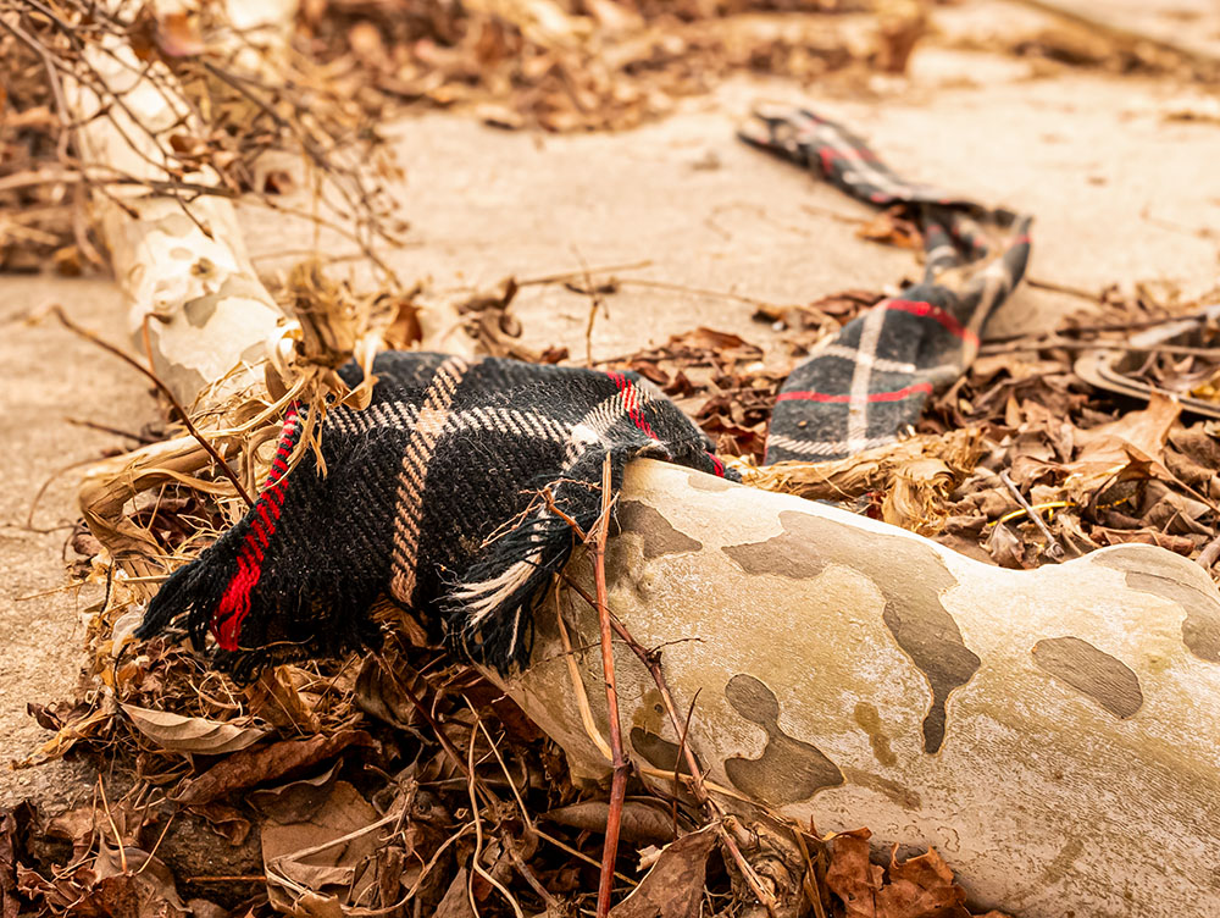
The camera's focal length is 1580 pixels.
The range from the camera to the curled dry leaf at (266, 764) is one hundred seven centimetres.
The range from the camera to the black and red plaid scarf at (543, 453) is one hundred two centimetres.
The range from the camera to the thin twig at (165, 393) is ninety-four centimetres.
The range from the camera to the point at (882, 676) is ninety-five centimetres.
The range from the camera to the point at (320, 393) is ninety-nine centimetres.
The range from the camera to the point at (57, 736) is one hundred seven centimetres.
